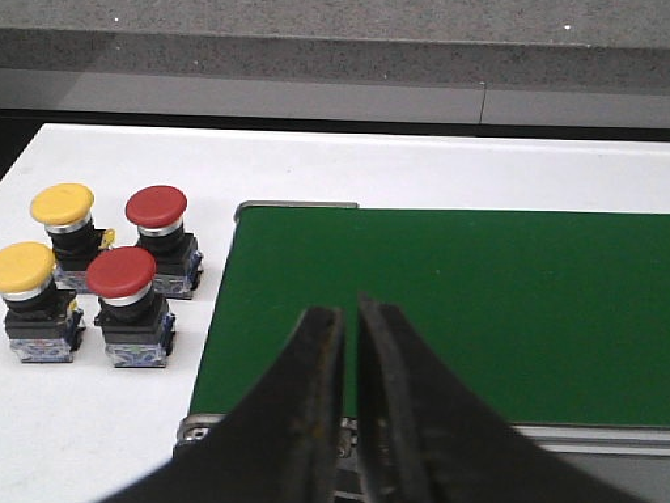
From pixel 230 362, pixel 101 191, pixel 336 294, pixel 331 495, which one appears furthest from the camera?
pixel 101 191

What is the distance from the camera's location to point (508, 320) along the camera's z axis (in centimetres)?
34.6

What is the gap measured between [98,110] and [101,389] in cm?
31.5

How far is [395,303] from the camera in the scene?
357 mm

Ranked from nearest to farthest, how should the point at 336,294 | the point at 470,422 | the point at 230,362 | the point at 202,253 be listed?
the point at 470,422, the point at 230,362, the point at 336,294, the point at 202,253

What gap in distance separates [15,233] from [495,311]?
0.370 m

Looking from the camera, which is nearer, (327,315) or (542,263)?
(327,315)

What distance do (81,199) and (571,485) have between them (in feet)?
1.313

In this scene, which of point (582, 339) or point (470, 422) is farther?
point (582, 339)

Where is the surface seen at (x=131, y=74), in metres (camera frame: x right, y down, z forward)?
(-0.184, -0.160, 0.575)

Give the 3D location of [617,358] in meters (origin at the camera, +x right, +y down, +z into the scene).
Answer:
(0.141, 0.053, 0.327)

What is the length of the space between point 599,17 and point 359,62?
215mm

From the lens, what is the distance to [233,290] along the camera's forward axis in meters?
0.367

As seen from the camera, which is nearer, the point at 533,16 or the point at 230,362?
the point at 230,362

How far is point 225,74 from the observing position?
1.855ft

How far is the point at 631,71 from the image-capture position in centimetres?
52.3

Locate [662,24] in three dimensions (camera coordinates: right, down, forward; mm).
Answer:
(282, -195, 536)

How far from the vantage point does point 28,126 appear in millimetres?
630

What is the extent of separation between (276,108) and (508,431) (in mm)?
543

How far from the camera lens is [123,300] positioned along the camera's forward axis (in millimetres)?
364

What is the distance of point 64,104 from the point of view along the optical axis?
1.998 ft

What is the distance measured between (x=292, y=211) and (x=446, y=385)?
1.084 ft

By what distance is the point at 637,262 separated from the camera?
0.374 meters
